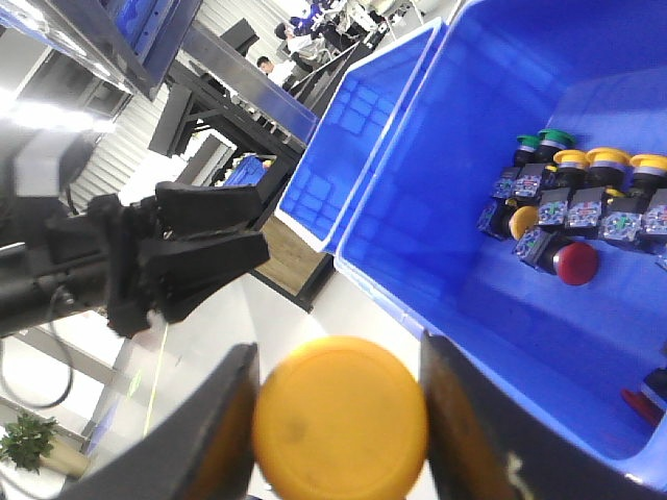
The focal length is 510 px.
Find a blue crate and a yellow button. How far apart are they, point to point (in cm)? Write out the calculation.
Blue crate: at (376, 91), depth ≈ 98.1 cm
Yellow button: at (341, 422), depth ≈ 10.3 cm
Gap in the image plane ≈ 32.9 cm
Depth gap = 98.1 - 10.3 = 87.8 cm
Distance = sqrt(gap in the image plane^2 + depth gap^2) = sqrt(32.9^2 + 87.8^2) = 93.8 cm
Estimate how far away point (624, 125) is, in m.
0.490
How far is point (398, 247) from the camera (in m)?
0.585
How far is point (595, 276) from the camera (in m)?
0.447
